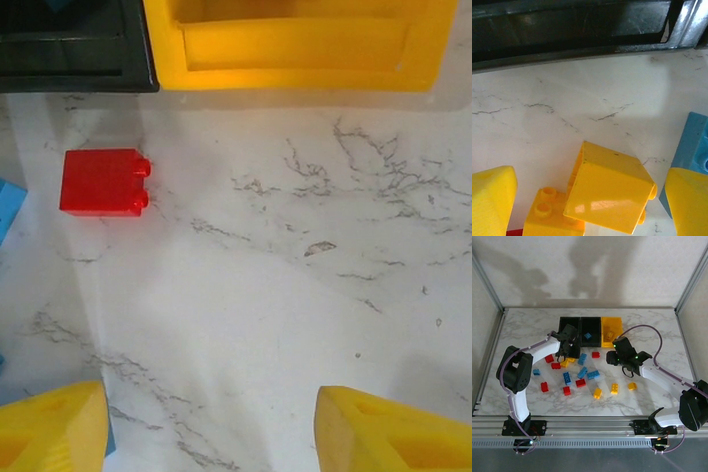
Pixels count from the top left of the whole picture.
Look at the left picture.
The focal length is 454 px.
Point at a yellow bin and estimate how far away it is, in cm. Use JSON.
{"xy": [301, 45], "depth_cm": 19.0}
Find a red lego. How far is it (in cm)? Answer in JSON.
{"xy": [107, 182], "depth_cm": 22.2}
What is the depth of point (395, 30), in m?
0.179
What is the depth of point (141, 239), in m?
0.230
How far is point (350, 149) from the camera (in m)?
0.216
